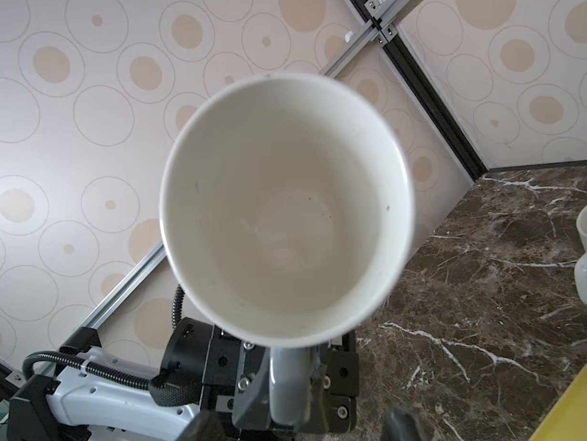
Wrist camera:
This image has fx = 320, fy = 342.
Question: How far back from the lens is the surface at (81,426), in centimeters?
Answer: around 34.1 cm

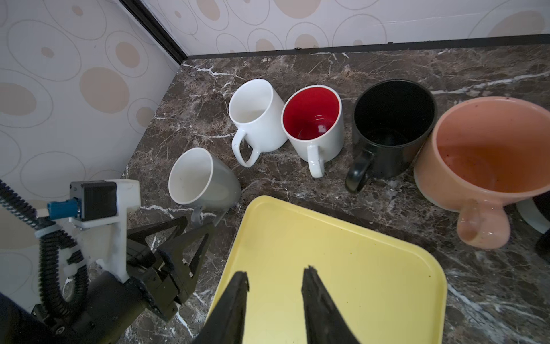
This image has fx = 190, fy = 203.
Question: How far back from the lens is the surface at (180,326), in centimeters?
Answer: around 31.4 cm

